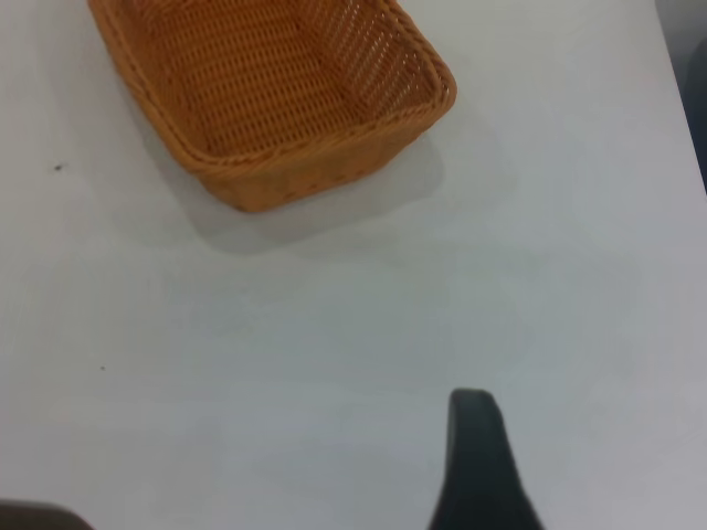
Say whether point x=660, y=380 sits closer to the lens than point x=695, y=207 does. (Y/N) -> Y.
Estimate depth: point x=23, y=319. (Unit: centimetres) Just the number. -> 44.1
From this vantage point, how far off is point x=601, y=133, in centimetres? Just the number. -> 56.5
Checking: how far is point x=392, y=467 from my camera right now, in centimetres? Just the number. -> 41.6
In this picture, how far from the camera is point x=92, y=145, in centimetres? Just the number. -> 51.2
If I'm looking through this camera, how far away is point x=580, y=467, in centimetres? Just the number. -> 42.7
Roughly how far is point x=695, y=207 from point x=23, y=319 in the actual scene, in centimetres? Just the number. -> 50.1
